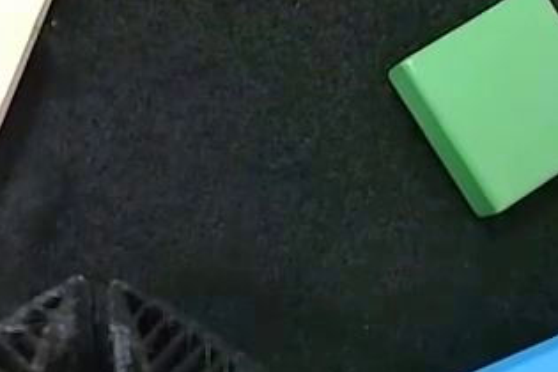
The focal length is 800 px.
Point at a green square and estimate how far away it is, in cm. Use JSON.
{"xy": [507, 96], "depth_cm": 16.2}
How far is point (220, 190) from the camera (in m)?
0.159
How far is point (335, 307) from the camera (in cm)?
15.9
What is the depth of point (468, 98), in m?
0.161
